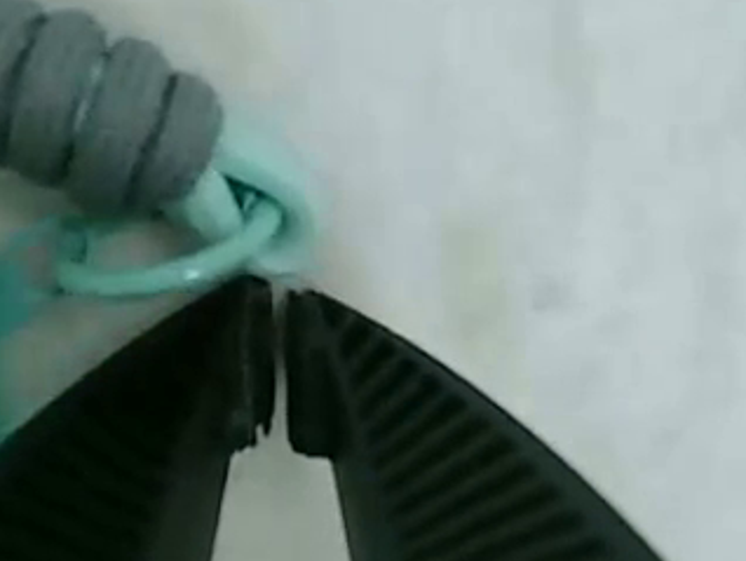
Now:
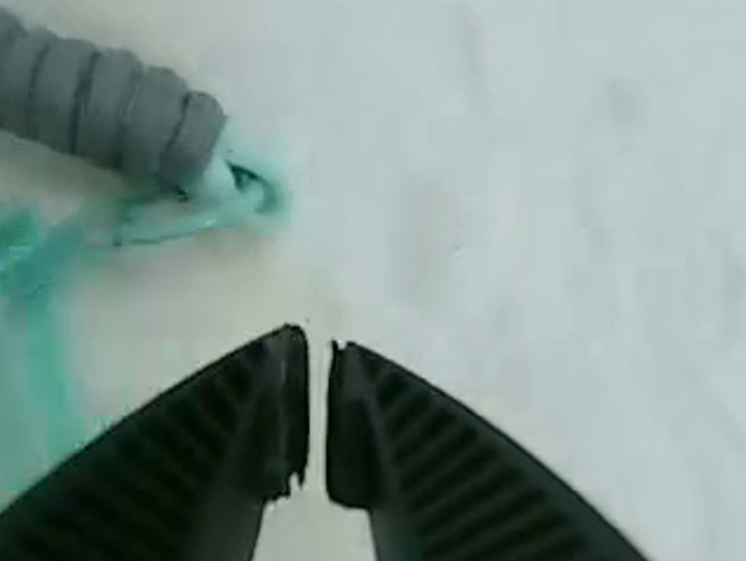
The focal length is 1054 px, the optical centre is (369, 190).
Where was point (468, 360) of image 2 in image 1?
hidden
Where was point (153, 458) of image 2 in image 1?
on the gripper
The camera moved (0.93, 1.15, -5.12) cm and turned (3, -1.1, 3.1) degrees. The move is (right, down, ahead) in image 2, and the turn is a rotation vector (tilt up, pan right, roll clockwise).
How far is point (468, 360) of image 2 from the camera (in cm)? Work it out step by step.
Match in image 1: hidden, so can't triangulate
Depth by eye ≈ 17.2 cm
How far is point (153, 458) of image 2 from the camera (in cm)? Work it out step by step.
Match in image 1: it moves with the camera, so can't triangulate
Depth by eye ≈ 10.4 cm
